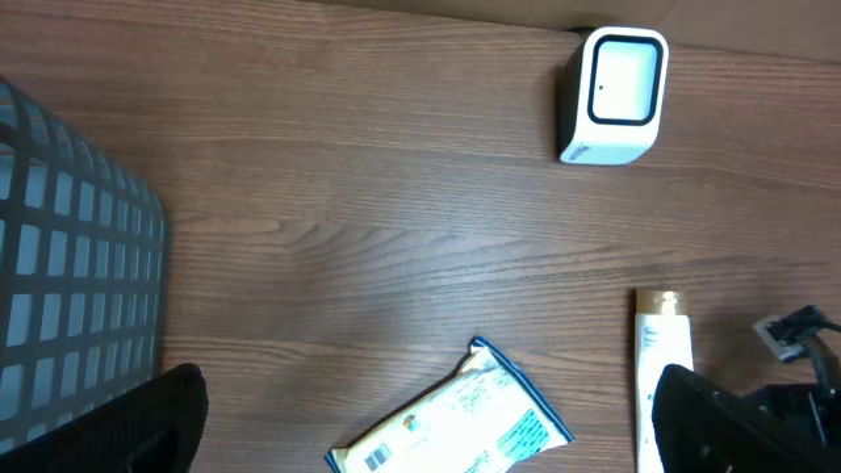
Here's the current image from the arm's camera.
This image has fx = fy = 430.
Relative to the jaws, the side-to-side position of the white barcode scanner is 19 centimetres right.
In this camera frame, the fingers aim at the white barcode scanner once they move up.
In the pointing direction, the distance still to close between the jaws and the grey plastic basket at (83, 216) is 18 centimetres.
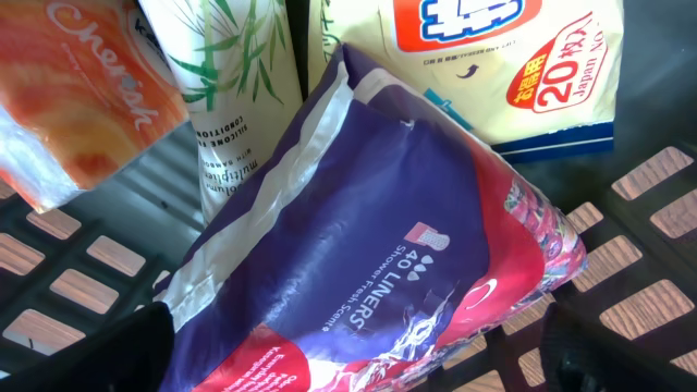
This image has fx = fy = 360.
Relative to the jaws, the side-to-side position of the white Pantene bottle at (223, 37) is 4 centimetres left.
In this camera frame, the fingers aim at the white Pantene bottle once they move up.
In the pointing direction, the distance still to close between the jaws and the white Pantene bottle is 5 centimetres.
